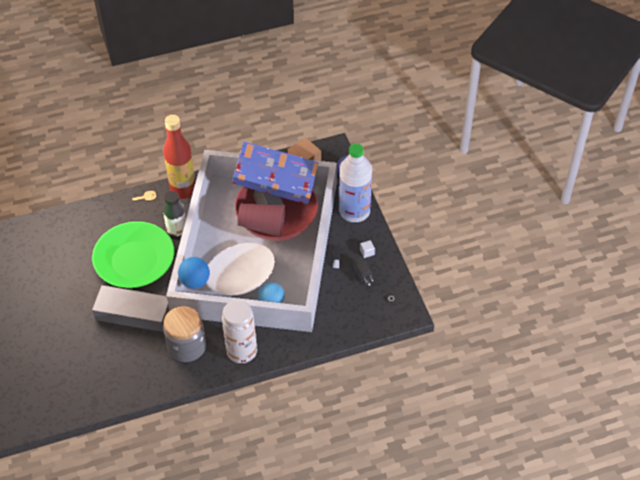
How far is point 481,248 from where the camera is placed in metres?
3.577

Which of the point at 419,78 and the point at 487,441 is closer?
the point at 487,441

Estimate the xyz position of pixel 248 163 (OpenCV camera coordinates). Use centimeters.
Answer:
(-15.6, -16.7, 248.4)

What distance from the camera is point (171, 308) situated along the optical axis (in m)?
2.371

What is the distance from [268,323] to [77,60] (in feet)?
6.727

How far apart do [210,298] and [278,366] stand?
0.645 feet

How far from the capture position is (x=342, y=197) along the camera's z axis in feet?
8.177

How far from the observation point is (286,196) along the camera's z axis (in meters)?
2.497

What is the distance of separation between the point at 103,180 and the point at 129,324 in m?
1.461

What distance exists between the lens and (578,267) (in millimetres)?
3531

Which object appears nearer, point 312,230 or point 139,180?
point 312,230

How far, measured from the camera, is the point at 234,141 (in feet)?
12.630

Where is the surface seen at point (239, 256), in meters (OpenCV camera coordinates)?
(-0.175, 0.036, 2.471)

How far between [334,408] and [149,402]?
105.6 centimetres

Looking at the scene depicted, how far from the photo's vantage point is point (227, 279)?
243.7 cm

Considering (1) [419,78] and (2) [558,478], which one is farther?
(1) [419,78]

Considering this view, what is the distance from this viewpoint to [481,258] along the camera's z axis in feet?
11.659
